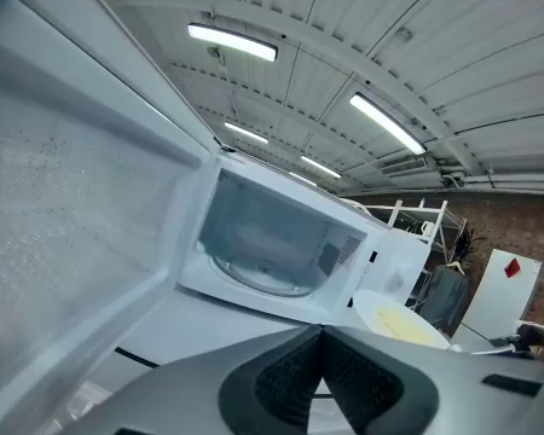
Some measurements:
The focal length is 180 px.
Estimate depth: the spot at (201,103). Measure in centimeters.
The depth is 433.0 cm.
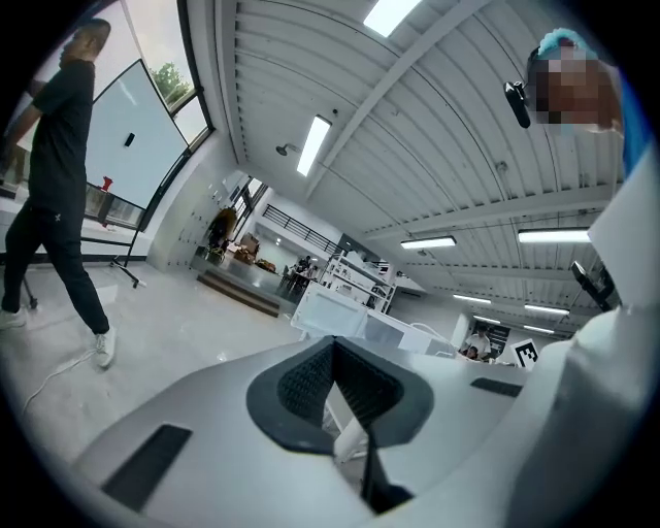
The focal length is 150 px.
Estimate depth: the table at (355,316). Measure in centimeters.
The depth is 81.6 cm.
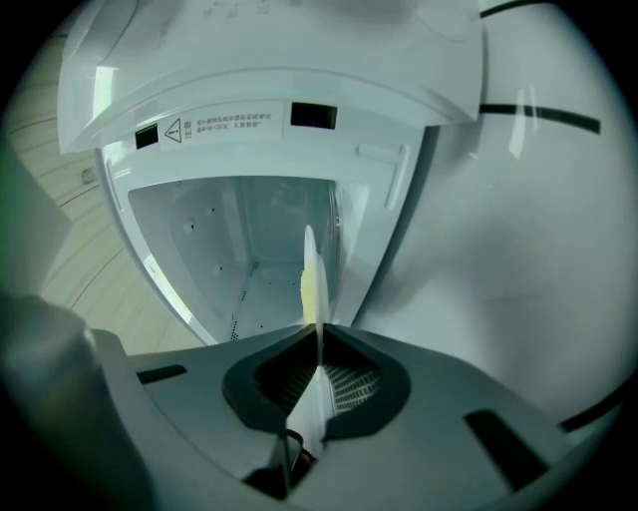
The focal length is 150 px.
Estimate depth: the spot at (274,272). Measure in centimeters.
The depth is 40.6 cm.
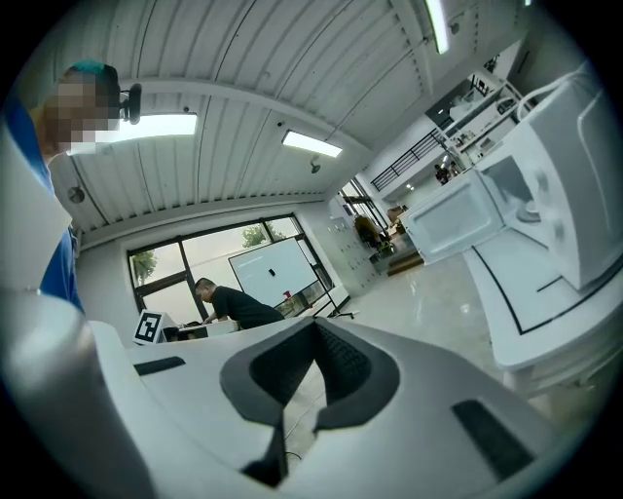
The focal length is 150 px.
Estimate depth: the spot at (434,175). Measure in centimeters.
The depth is 314.1 cm.
